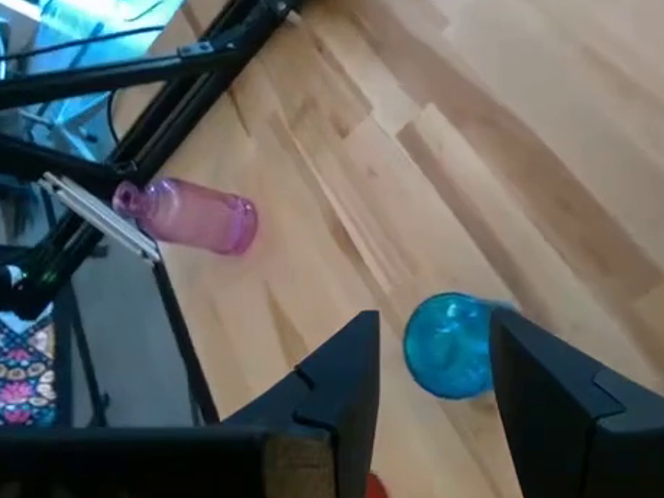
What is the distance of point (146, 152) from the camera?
0.630 metres

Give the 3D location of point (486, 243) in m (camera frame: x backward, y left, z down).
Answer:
(-0.353, -0.121, -0.004)

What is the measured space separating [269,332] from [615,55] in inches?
15.04

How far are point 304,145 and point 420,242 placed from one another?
17.5 centimetres

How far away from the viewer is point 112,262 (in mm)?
2248

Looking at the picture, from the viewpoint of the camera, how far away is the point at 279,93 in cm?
52.4

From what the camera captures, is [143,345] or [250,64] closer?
[250,64]

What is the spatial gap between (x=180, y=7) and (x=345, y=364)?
28.43 inches

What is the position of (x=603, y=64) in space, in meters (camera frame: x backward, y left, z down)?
(-0.318, -0.199, -0.136)

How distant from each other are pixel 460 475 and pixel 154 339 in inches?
71.47

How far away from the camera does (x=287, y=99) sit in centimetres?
51.5

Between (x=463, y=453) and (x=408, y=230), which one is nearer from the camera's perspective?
(x=463, y=453)

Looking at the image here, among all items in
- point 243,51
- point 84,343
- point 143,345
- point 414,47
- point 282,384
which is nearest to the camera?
point 282,384

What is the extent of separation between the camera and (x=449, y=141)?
0.387 metres

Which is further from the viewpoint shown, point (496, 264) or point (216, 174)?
point (216, 174)

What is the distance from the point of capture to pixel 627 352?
0.927 ft

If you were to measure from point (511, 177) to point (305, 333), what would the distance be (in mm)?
233

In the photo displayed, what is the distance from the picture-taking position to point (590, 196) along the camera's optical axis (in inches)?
12.25

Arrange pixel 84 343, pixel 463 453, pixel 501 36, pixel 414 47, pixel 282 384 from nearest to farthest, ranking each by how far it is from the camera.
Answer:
1. pixel 282 384
2. pixel 463 453
3. pixel 501 36
4. pixel 414 47
5. pixel 84 343

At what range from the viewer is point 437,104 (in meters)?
0.400

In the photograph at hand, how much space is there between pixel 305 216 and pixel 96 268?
2.130 m

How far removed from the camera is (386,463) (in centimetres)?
37.5

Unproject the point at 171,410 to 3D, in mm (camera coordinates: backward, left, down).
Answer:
(-1824, 589, 600)
